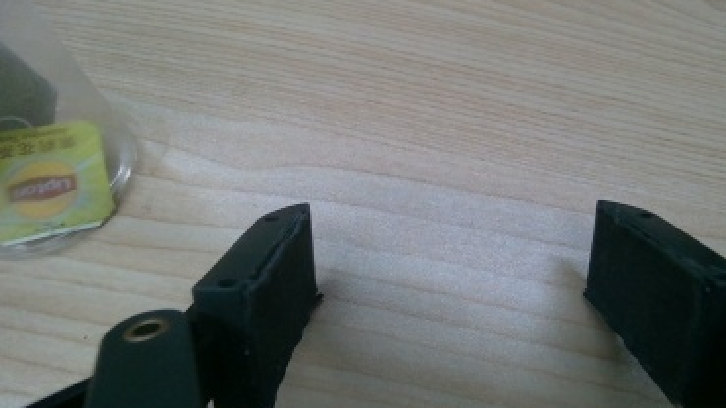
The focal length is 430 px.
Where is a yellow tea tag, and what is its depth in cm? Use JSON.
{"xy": [55, 197], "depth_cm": 11.1}
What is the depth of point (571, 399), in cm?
9.4
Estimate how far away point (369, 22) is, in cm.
15.6
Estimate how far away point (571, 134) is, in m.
0.130
